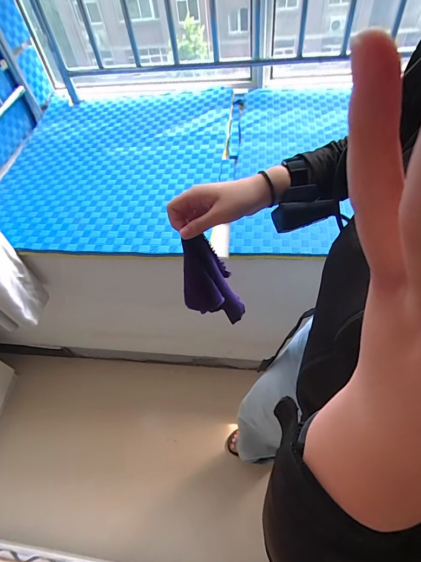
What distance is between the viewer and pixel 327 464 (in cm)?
15.0

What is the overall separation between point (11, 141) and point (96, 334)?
0.752 m

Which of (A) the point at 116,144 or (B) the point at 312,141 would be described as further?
(A) the point at 116,144

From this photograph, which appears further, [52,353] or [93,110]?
[52,353]

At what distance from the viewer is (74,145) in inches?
45.21

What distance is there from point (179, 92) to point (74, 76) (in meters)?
0.401

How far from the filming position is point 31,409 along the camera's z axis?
1342 mm

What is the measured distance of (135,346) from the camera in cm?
125.4

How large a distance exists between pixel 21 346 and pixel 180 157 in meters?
1.037

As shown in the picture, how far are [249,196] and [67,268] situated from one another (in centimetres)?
68.1

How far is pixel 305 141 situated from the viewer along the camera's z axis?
1.018 metres

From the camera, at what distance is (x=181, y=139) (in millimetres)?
1084

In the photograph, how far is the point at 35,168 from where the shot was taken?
1089 mm

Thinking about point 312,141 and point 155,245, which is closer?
point 155,245

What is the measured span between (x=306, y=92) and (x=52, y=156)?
89.5 cm

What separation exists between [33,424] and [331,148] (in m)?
1.430

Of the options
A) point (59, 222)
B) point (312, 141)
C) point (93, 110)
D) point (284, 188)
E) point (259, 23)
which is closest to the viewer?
point (284, 188)

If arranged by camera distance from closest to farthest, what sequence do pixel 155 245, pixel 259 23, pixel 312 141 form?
pixel 155 245
pixel 312 141
pixel 259 23

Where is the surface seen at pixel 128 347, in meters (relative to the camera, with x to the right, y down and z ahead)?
(-0.312, 0.252, 1.271)

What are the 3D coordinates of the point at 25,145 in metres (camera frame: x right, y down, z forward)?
(-0.666, -0.487, 1.200)

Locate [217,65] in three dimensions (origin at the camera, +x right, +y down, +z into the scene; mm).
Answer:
(22, -694, 1078)

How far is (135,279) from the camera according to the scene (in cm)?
90.6

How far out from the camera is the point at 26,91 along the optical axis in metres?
1.216
